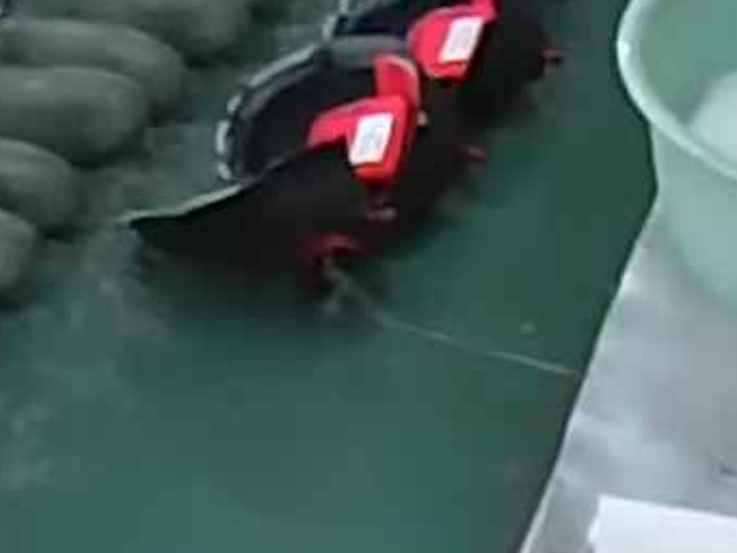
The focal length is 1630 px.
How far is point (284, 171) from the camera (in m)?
0.981
